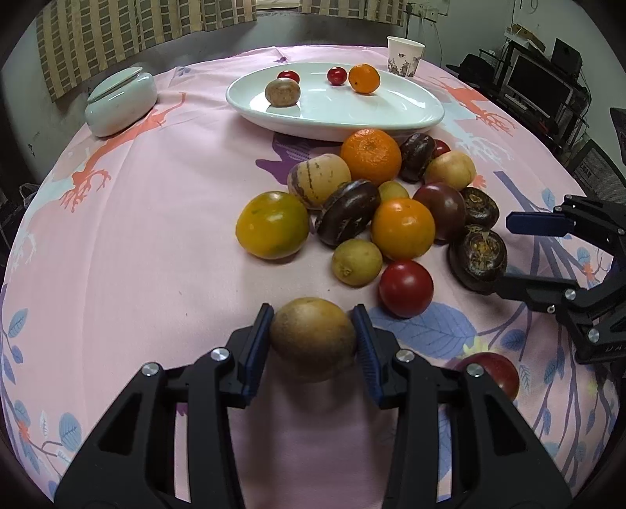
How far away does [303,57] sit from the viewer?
1.257 feet

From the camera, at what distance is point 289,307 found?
0.103 m

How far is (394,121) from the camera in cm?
23.8

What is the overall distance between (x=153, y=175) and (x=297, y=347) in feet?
0.677

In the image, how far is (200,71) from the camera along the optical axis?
361 mm

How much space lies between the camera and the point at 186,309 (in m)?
0.124

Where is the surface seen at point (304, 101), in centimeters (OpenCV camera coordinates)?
(-1.0, -18.2, 25.8)

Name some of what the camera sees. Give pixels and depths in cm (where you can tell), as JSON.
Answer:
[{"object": "paper cup", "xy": [405, 55], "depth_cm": 30.3}, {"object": "small orange", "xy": [364, 78], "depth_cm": 25.8}, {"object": "tan-brown round fruit", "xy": [313, 339], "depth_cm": 9.2}, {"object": "white oval plate", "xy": [391, 114], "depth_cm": 25.0}, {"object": "tan fruit", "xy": [283, 92], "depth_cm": 22.7}, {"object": "pale green lidded jar", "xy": [121, 100]}]

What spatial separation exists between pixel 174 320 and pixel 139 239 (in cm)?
7.6

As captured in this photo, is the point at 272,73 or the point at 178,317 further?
the point at 272,73

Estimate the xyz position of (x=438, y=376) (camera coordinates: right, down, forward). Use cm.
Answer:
(4.5, 4.6, 7.0)

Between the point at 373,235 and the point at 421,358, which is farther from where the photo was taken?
the point at 373,235

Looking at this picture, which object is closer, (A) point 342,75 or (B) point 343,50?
(A) point 342,75

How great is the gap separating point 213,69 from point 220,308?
49.4 cm

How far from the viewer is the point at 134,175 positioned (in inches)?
7.36

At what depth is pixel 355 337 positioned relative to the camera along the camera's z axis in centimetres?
10.3

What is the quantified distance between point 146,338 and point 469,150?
1.166 ft

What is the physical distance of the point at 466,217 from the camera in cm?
15.0
